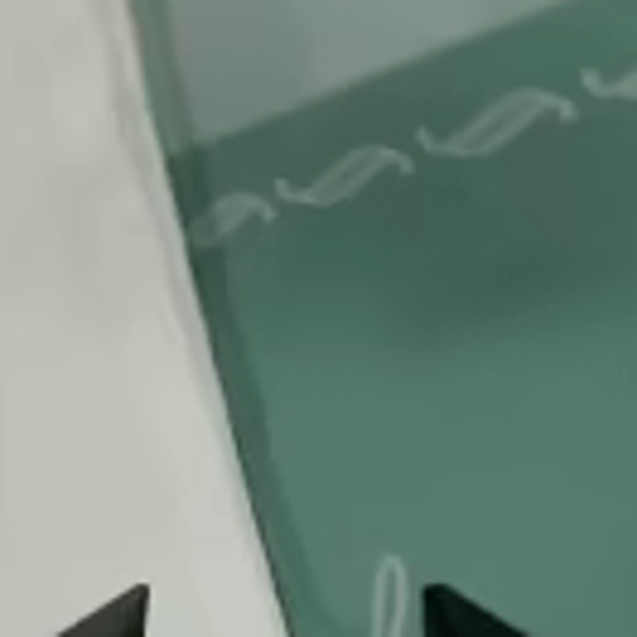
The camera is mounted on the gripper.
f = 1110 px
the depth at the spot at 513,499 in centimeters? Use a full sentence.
The distance from the camera to the spot at 513,499 comes out to 24.7 cm.
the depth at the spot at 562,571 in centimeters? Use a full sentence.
The distance from the camera to the spot at 562,571 comes out to 24.4 cm.
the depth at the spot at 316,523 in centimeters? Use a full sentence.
The distance from the camera to the spot at 316,523 comes out to 27.5 cm.
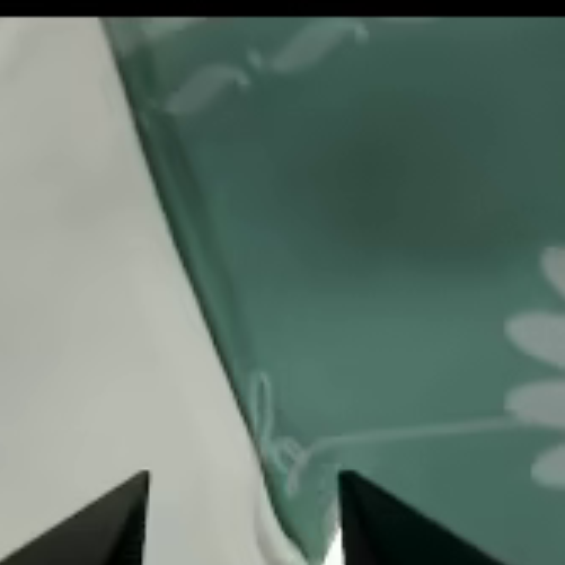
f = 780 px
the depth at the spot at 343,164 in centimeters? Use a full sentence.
The distance from the camera to the spot at 343,164 comes out to 20.8 cm.
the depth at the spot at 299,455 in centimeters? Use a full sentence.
The distance from the camera to the spot at 299,455 comes out to 25.2 cm.
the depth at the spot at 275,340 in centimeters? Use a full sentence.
The distance from the camera to the spot at 275,340 comes out to 23.9 cm.
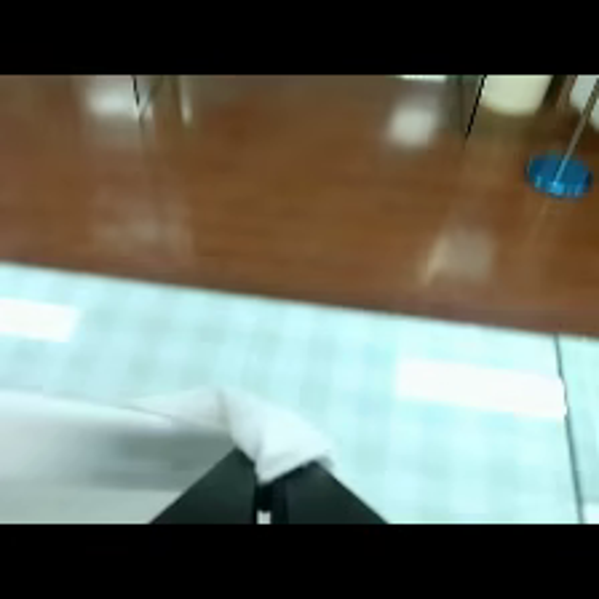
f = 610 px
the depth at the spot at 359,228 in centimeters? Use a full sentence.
The distance from the camera to the spot at 359,228 comes out to 94.8 cm.
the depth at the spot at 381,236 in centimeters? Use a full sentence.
The distance from the camera to the spot at 381,236 comes out to 93.9 cm.
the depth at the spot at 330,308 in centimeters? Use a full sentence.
The distance from the camera to the spot at 330,308 comes out to 85.3 cm.
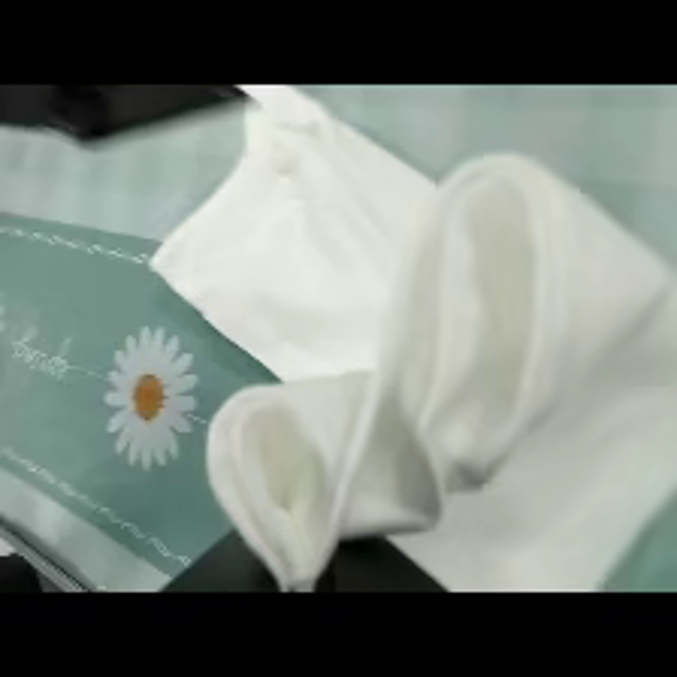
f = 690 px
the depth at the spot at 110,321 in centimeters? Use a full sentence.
The distance from the camera to the spot at 110,321 comes out to 64.6 cm.
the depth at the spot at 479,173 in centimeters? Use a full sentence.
The distance from the camera to the spot at 479,173 comes out to 38.4 cm.
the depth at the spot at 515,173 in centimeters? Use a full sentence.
The distance from the camera to the spot at 515,173 comes out to 37.4 cm.
